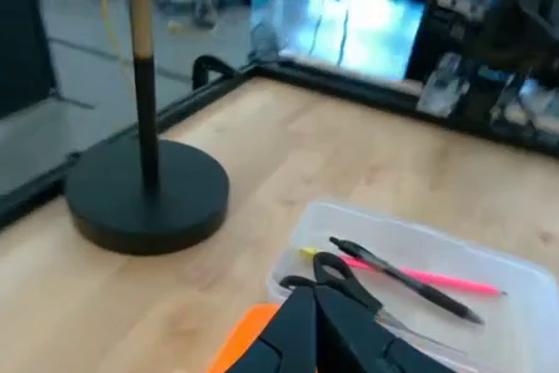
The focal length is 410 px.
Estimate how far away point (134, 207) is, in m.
0.355
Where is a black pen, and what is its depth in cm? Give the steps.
Pixel: (433, 295)
Edges: (332, 237), (484, 324)
Apparent size = √((484 - 332)² + (324 - 237)²) = 175 px
Actual size ≈ 14.2 cm
Depth = focal length · actual size / apparent size = 410 · 14.2 / 175 = 33.3 cm
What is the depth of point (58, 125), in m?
2.014
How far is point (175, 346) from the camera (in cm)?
29.0
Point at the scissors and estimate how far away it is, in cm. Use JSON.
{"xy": [333, 273], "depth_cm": 34.0}
